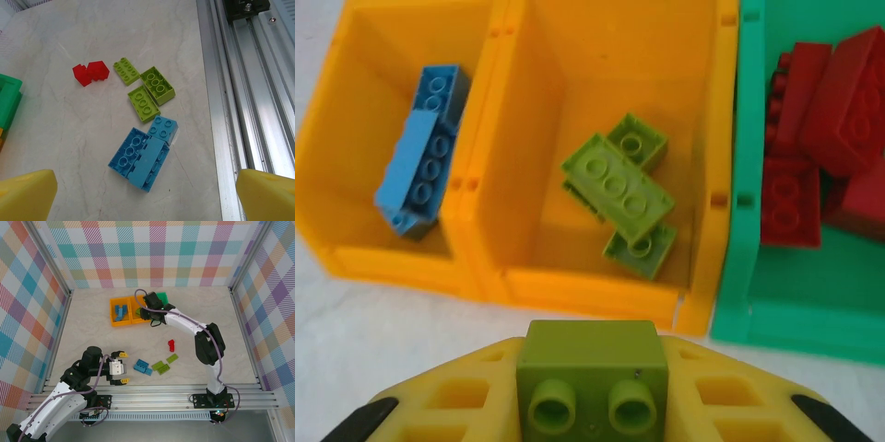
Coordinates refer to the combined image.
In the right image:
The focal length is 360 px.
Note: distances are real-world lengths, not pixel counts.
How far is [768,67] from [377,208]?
0.270 meters

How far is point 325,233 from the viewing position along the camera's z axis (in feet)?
0.728

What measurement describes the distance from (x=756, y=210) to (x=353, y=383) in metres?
0.278

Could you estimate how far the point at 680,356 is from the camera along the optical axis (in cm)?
7.8

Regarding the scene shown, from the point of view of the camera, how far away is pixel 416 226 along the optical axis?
244mm

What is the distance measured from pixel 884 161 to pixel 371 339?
0.328m

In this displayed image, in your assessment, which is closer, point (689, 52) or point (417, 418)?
point (417, 418)

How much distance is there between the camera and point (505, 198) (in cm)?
19.5

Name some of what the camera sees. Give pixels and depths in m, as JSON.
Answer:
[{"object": "green bin", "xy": [747, 231], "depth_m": 0.139}, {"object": "lime green brick", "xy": [592, 364], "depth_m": 0.067}]

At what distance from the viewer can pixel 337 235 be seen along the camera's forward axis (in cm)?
22.8

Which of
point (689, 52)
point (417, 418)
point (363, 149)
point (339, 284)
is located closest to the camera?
point (417, 418)

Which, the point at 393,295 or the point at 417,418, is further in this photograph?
the point at 393,295

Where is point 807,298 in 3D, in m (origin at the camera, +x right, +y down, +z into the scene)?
(0.121, 0.042, 0.196)

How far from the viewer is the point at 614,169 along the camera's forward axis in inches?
8.01

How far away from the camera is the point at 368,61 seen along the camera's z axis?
238mm

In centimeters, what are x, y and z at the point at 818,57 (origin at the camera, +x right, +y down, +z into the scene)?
(12.6, -8.9, 19.4)

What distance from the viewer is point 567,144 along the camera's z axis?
25.2 cm

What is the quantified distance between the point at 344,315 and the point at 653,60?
0.929 ft
